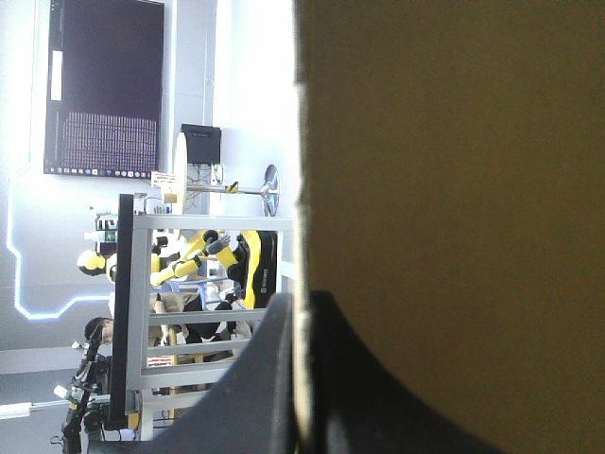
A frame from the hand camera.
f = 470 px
From the camera, the surface at [67, 262] is more distant than the surface at [289, 280] by 7 ft.
Between the surface at [95, 436] and the surface at [63, 148], the one lying at greater depth is the surface at [63, 148].
From where the picture was taken, the surface at [177, 113] is about 17 ft away.
Seen from the camera, the surface at [78, 39] lies at a depth of 17 ft.
As far as I can tell, the surface at [103, 67] is 17 ft from the camera.
